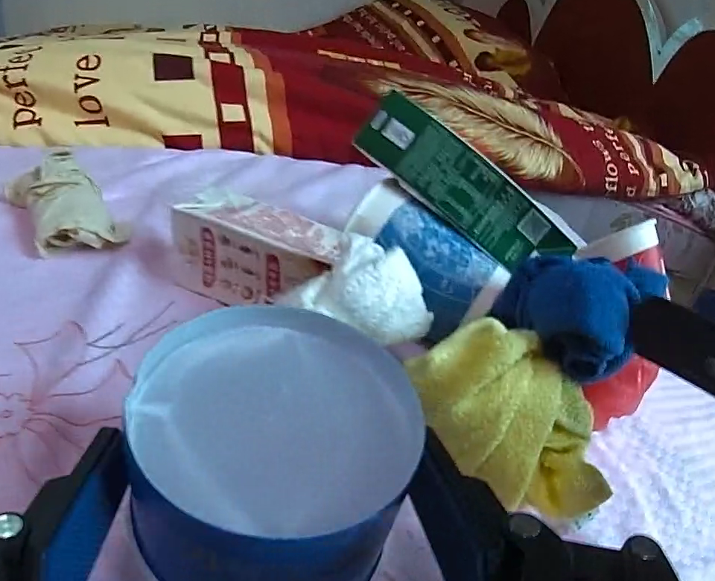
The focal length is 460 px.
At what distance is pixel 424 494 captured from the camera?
98 millimetres

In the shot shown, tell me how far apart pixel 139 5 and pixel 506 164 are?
168.9 centimetres

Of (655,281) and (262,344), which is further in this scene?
(655,281)

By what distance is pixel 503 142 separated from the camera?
57.2 cm

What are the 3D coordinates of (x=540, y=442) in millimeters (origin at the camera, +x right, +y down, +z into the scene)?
(70, 54, 153)

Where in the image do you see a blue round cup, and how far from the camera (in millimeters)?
(261, 561), 79 millimeters

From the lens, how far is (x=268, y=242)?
0.690 ft

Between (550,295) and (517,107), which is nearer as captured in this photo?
(550,295)

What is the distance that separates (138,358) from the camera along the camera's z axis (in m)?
0.19

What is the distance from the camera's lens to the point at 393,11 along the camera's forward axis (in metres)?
1.45

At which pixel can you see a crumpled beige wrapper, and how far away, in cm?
(64,207), 23.6 cm

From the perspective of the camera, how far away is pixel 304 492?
0.09 metres

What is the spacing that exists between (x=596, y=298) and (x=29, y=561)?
0.601ft

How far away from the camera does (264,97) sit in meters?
0.48

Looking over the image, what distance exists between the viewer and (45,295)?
20.5 centimetres

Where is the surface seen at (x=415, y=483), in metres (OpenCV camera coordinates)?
(0.016, 0.046, 0.103)

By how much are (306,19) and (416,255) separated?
1836 mm

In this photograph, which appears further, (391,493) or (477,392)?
(477,392)

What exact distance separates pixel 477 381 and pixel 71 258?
0.774 feet
